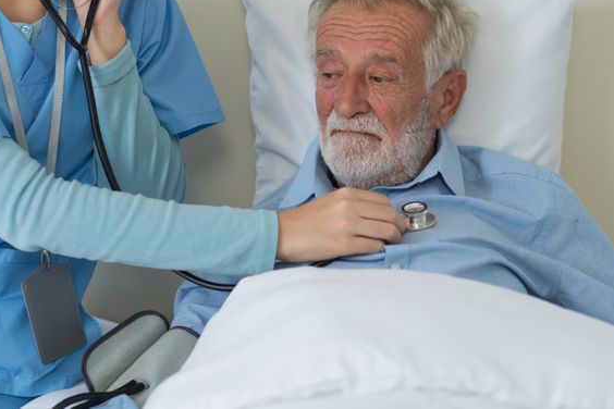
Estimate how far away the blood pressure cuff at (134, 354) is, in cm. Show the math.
Edge pixels: (90, 390), (165, 317)
True size ≈ 15.5 cm
Size in pixels = √((165 - 90)² + (390 - 317)²) = 105 px
Focal length ≈ 980 px
Depth = focal length × true size / size in pixels = 980 × 15.5 / 105 = 144.7 cm
